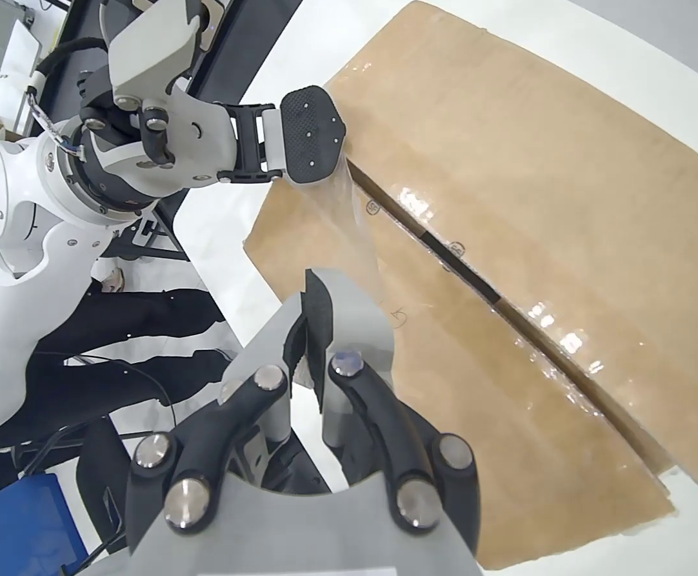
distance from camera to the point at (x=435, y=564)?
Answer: 2.1 inches
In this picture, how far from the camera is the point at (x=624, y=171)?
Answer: 6.5 inches
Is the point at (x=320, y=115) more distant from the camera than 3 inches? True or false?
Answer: true
